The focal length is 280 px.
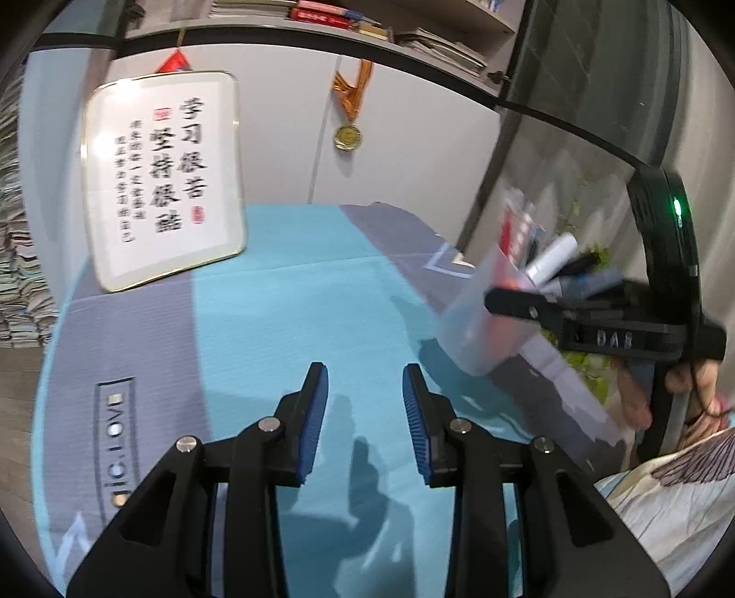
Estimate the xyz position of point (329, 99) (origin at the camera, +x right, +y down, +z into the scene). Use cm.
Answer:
(-8.5, -43.3, 49.1)

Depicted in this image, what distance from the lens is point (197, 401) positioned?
0.554ft

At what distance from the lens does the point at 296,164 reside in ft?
1.876

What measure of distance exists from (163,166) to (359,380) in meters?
0.297

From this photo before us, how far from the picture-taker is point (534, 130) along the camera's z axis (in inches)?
25.87

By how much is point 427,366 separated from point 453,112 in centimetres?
68.5

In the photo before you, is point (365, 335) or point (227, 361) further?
point (365, 335)

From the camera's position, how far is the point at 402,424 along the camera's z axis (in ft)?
0.657

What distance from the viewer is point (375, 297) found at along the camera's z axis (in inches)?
12.33

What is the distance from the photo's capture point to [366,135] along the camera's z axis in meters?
0.584

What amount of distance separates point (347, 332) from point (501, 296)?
145 mm

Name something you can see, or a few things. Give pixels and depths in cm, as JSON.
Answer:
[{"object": "framed calligraphy board", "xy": [166, 175], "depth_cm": 22.1}, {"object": "cup", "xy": [478, 331], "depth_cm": 20.4}, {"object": "mat", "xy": [285, 322], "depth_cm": 25.3}, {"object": "medal", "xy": [348, 137], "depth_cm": 55.6}]

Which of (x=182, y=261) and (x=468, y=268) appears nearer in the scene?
(x=182, y=261)

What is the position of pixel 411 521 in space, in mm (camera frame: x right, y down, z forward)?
(28, 143, 140)

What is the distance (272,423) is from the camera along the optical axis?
3.07 inches

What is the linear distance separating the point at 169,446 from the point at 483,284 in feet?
0.829

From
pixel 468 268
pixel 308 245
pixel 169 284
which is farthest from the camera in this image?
pixel 468 268

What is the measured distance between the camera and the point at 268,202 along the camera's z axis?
1.977 ft
